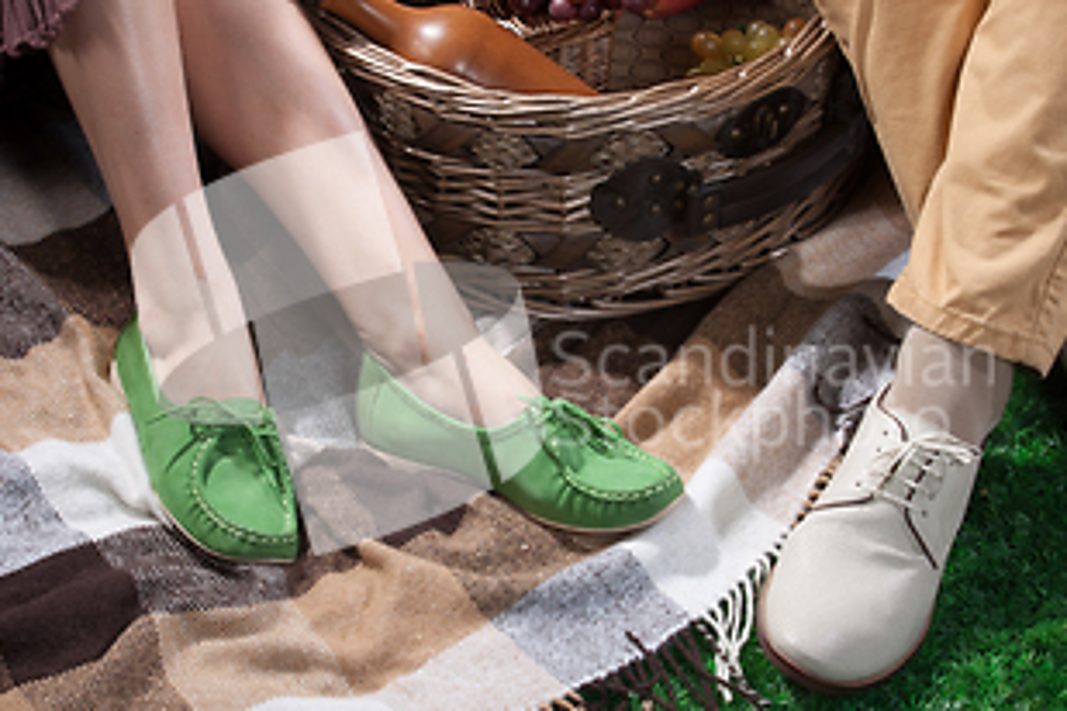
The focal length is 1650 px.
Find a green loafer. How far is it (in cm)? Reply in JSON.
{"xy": [526, 457], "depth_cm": 112.4}
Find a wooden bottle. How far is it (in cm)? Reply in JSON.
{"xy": [433, 32], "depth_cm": 124.5}
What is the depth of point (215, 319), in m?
1.15
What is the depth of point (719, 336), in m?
1.27
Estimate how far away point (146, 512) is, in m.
1.12
